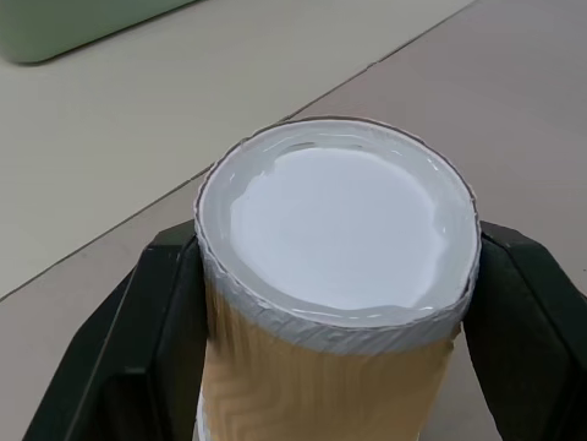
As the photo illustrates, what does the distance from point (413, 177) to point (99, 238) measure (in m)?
0.137

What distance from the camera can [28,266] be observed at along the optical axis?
0.179 metres

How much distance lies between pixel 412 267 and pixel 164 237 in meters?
0.045

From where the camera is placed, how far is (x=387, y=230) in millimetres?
87

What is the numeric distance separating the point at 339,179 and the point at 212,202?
26 millimetres

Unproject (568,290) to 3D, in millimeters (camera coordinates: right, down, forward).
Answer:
(40, 10, 71)

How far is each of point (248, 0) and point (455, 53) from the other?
14.6 centimetres

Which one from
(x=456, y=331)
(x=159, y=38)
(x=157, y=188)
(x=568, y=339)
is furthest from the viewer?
(x=159, y=38)

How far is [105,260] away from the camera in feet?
0.595

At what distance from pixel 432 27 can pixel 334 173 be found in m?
0.250

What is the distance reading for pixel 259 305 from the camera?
0.239ft

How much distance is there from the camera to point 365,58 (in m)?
0.278

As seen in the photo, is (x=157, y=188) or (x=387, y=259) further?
(x=157, y=188)

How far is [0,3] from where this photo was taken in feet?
0.782

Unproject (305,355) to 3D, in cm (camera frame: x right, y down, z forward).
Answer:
(0.2, 2.0, 7.4)

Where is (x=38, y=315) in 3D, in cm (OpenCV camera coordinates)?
(-8.7, 3.2, 16.5)

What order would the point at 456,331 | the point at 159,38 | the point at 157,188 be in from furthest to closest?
the point at 159,38 > the point at 157,188 > the point at 456,331

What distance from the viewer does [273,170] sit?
96 mm

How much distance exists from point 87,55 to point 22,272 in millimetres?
159

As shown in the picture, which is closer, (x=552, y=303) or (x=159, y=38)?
(x=552, y=303)

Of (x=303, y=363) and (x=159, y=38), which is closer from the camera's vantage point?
(x=303, y=363)

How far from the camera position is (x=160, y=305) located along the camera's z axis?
70 mm

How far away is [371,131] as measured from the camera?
0.338ft
